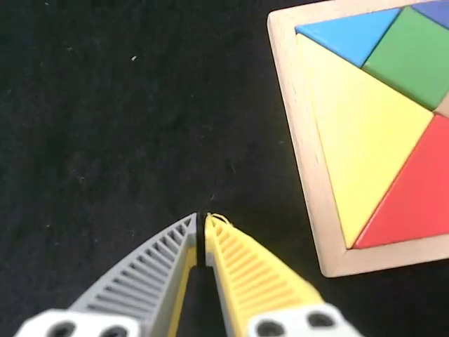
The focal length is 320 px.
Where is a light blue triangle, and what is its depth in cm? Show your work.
Location: (351, 36)
Endpoints: (347, 17), (355, 64)
Apparent size = √((355 - 347)² + (64 - 17)²) = 48 px
Actual size ≈ 2.3 cm
Depth = focal length · actual size / apparent size = 320 · 2.3 / 48 = 15.3 cm
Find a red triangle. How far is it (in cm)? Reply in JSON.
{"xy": [412, 210], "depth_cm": 13.2}
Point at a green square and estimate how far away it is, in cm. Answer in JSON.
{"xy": [409, 60], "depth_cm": 14.2}
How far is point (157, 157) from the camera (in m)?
0.145
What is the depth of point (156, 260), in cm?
9.7
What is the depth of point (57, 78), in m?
0.153
